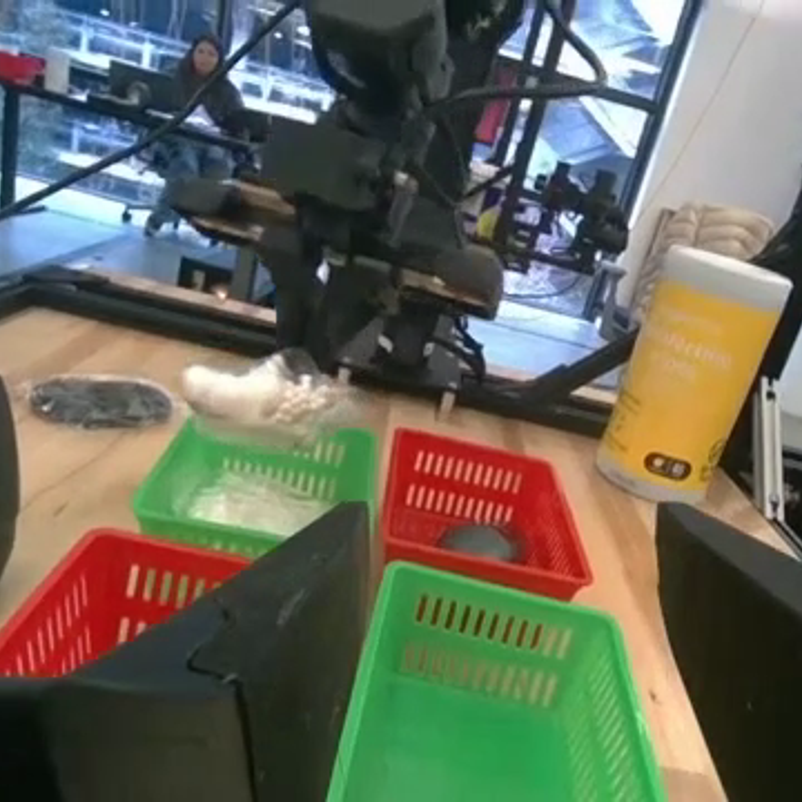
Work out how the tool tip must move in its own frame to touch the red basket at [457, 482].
13 millimeters to the left, 167 millimeters down, 363 millimeters forward
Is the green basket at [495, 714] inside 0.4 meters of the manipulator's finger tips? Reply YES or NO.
YES
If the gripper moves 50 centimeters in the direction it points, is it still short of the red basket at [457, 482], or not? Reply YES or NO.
NO
